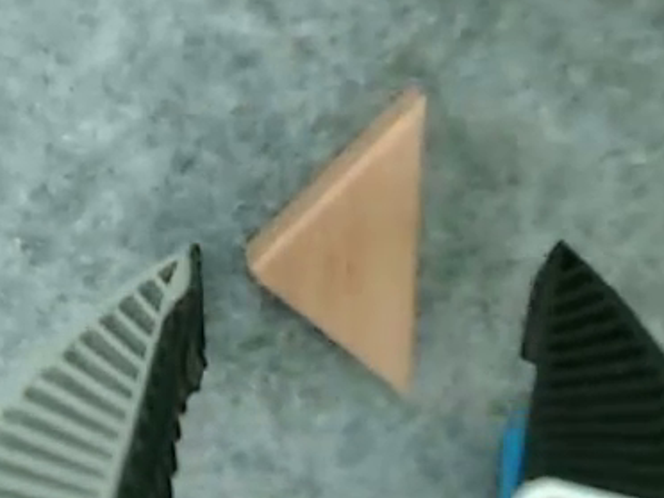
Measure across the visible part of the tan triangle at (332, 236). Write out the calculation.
Physical size ≈ 2.4 cm
Edges: (257, 232), (419, 241)
Size in pixels = √((419 - 257)² + (241 - 232)²) = 162 px
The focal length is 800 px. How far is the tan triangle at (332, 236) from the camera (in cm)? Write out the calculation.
Distance from the camera = focal length · physical size / size in pixels = 800 · 2.4 / 162 = 11.9 cm
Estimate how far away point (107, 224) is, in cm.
11.8
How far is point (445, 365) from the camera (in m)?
0.132
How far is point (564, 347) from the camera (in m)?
0.100
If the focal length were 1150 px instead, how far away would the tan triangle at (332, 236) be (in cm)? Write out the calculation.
Distance from the camera = focal length · physical size / size in pixels = 1150 · 2.4 / 162 = 17.0 cm
